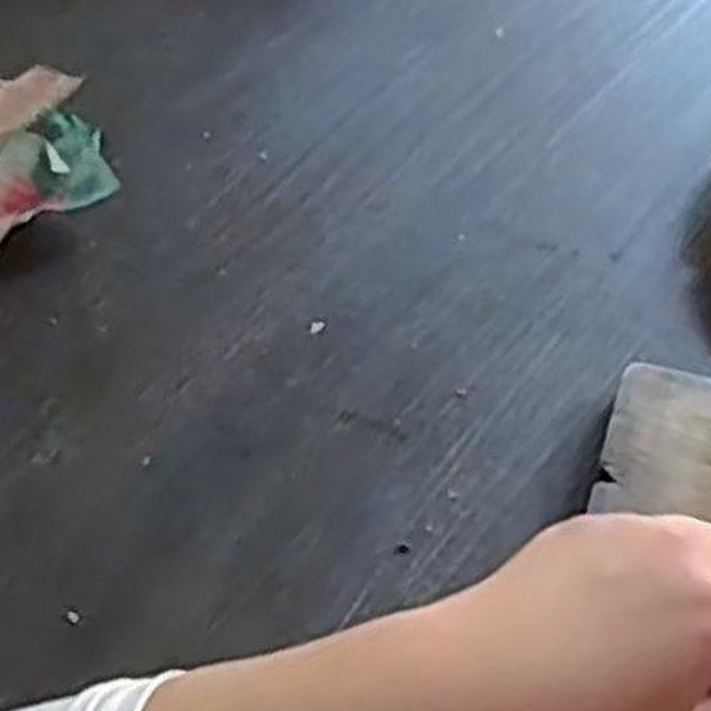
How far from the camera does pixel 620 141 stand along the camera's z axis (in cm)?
53.1

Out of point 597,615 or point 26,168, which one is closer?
point 597,615

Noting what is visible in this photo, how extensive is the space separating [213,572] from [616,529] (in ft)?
0.55

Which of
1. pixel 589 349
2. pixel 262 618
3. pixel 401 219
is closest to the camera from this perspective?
pixel 262 618

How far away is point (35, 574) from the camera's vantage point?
0.44 m

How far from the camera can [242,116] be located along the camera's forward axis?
1.810ft

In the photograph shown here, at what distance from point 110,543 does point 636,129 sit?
308mm

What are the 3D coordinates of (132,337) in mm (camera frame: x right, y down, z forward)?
(-95, -10, 493)

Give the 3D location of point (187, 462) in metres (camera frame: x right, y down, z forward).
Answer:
(-0.066, 0.041, 0.460)

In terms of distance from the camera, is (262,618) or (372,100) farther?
(372,100)

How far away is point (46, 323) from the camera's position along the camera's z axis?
1.650ft

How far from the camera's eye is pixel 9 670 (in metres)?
0.43

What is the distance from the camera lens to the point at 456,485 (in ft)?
1.46

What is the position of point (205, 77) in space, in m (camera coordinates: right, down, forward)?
(-0.077, -0.143, 0.564)

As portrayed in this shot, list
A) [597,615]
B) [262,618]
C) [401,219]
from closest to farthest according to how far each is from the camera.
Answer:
1. [597,615]
2. [262,618]
3. [401,219]

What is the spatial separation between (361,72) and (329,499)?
0.23m

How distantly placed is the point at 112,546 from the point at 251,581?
2.19 inches

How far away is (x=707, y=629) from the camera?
313 mm

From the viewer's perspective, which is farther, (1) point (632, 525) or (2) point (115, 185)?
(2) point (115, 185)

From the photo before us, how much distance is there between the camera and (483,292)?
1.618 feet

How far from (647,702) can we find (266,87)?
361mm

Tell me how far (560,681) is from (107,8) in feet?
1.45

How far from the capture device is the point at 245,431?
0.47 metres
